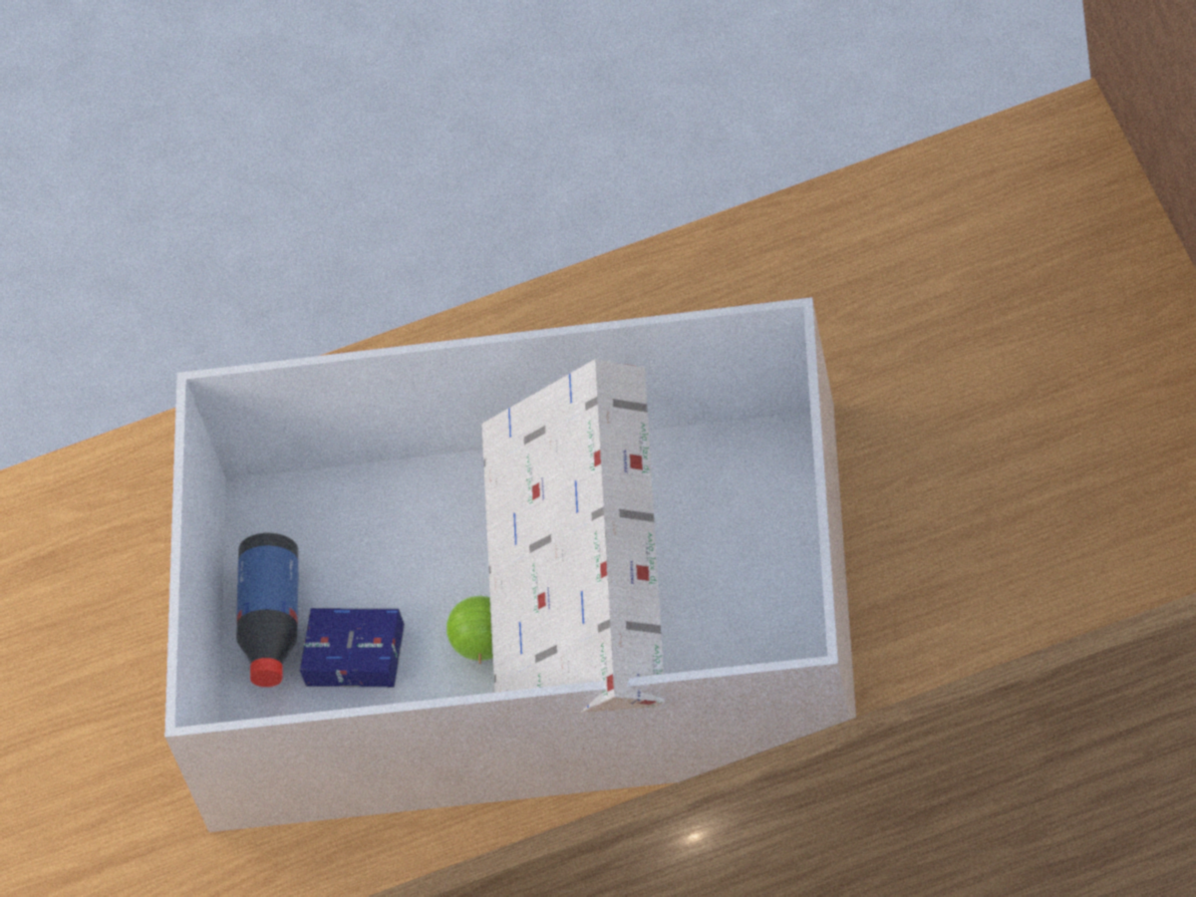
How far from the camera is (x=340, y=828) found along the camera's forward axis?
13.233ft

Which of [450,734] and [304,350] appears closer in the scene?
[450,734]

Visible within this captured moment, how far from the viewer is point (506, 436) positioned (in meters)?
4.07

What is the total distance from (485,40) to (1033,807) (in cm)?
237.9

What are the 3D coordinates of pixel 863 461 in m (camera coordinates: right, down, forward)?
(0.251, 0.013, 4.173)

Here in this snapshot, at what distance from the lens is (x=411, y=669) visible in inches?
162.08

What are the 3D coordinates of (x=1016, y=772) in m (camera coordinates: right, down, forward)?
(0.337, 0.261, 3.561)

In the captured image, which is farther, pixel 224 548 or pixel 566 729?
pixel 224 548

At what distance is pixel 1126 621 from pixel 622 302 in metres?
0.98

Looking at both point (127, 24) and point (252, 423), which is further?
point (127, 24)

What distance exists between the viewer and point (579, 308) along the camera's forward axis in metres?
4.33

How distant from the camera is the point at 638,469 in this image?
3.95 metres

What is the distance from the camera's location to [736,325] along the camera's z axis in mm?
4097

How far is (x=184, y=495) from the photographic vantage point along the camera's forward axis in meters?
4.08

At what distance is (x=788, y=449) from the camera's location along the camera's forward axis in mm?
4191

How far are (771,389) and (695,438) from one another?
9.2 centimetres

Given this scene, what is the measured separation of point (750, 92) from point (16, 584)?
1708mm
